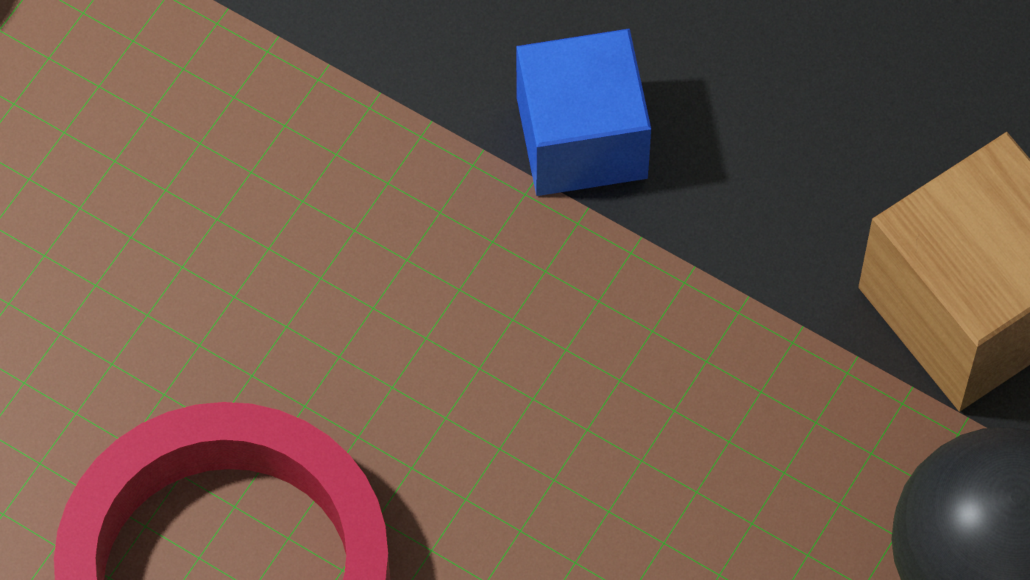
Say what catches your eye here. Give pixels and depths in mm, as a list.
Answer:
- block [583, 112]: 1163 mm

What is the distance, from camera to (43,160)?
3.928 ft

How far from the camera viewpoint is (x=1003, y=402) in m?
1.162

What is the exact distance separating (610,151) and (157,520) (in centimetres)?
18.5

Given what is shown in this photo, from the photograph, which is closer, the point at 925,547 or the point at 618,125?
the point at 925,547

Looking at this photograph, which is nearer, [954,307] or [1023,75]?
[954,307]

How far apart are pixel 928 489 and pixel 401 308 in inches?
7.41

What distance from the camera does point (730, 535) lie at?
114.2cm

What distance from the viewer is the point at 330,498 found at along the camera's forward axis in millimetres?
1123

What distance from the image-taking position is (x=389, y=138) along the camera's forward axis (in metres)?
1.200

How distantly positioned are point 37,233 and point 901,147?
0.282m

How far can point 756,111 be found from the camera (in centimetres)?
120.5

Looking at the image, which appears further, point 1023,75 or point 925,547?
point 1023,75

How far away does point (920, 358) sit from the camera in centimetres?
116.3

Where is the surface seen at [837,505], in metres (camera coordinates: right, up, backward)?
(0.101, -0.067, -1.146)

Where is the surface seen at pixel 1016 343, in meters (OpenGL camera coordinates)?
(0.155, -0.016, -1.136)

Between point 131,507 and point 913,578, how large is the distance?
0.797 feet

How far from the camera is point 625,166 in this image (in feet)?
3.879
